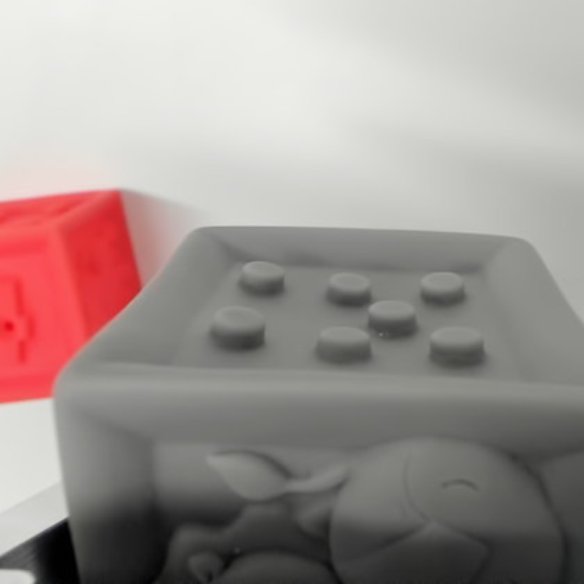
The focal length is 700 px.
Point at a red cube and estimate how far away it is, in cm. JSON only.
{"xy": [17, 278], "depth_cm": 21.0}
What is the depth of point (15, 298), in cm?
21.1
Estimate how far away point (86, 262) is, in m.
0.220
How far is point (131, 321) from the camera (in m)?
0.079
